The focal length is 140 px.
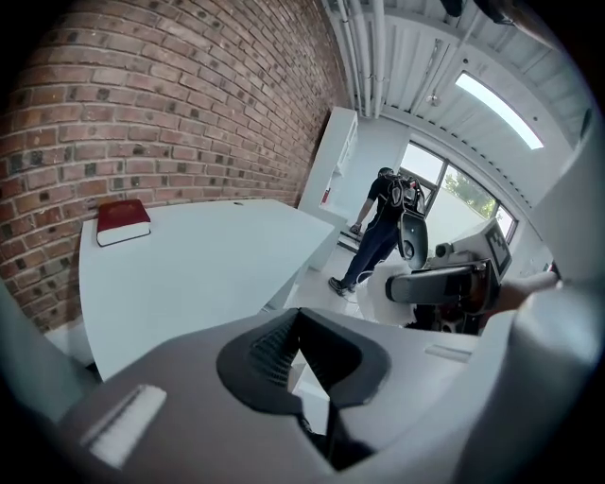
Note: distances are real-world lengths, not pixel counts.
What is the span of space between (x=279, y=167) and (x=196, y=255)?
998mm

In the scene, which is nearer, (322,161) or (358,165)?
(322,161)

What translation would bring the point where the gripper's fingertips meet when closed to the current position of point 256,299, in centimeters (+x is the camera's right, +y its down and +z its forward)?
(-9.5, 7.1, 16.8)

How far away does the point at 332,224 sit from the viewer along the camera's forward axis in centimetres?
159.2

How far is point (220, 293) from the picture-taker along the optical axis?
0.839 feet

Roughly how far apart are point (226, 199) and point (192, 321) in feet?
2.436

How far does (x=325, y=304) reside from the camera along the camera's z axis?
1330 mm

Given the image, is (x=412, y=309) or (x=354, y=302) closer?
(x=412, y=309)

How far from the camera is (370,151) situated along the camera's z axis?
217.8cm

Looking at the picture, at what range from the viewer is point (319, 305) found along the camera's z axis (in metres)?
1.295

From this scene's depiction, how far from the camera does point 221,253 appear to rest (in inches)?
14.29

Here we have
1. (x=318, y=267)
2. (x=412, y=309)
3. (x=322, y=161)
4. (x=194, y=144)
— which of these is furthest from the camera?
(x=318, y=267)

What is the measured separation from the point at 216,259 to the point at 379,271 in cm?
35.6

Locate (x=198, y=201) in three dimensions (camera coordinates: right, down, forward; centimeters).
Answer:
(-49.6, -18.7, 61.5)

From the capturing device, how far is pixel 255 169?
2.861 feet

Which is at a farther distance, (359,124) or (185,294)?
(359,124)

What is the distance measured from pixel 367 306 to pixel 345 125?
1.719 metres

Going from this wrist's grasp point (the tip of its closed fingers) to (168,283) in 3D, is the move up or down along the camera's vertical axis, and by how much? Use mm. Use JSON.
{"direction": "down", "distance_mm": 33}

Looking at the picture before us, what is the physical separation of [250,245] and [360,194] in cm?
252.6

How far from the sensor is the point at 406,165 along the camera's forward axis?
2.281m

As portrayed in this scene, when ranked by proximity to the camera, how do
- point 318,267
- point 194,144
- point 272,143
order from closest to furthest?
point 194,144 < point 272,143 < point 318,267

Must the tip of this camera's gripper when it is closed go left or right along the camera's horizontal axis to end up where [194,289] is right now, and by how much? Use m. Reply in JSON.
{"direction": "left", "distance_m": 0.213}

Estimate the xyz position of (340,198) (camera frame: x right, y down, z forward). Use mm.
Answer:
(793, -767, 2588)

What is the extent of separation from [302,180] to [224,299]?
61.67 inches

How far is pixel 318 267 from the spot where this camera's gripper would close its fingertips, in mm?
1739

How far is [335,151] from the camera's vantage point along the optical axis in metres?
1.347

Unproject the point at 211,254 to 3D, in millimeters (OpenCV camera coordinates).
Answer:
(-232, 41, 343)
